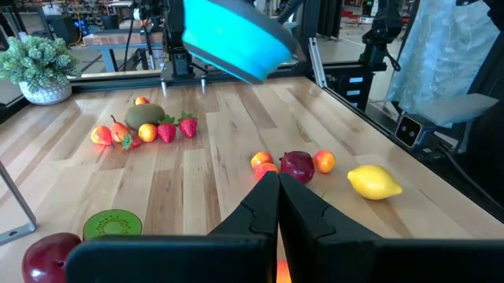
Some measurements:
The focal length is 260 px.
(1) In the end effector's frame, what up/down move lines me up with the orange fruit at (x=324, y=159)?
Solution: down 9.3 centimeters
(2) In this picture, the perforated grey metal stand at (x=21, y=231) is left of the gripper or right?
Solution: left
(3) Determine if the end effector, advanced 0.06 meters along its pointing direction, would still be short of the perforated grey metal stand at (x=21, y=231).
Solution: yes
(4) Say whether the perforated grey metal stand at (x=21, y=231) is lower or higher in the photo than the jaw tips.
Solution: lower
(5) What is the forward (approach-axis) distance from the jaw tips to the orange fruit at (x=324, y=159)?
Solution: 24.2 centimeters
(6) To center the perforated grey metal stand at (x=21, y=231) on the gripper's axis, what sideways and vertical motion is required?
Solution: left 27.3 centimeters, down 13.6 centimeters
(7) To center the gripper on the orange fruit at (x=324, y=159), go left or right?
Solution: right
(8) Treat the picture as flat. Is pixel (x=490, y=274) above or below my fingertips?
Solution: below
